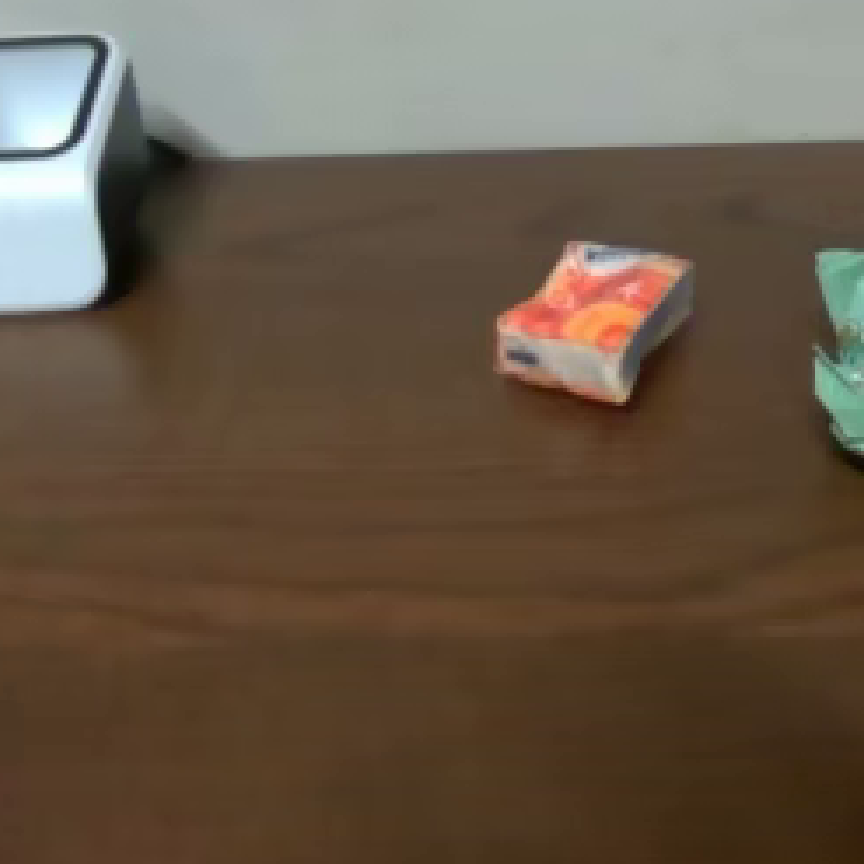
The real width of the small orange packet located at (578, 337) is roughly 5.4cm.
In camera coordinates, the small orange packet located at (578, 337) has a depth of 40.0cm.
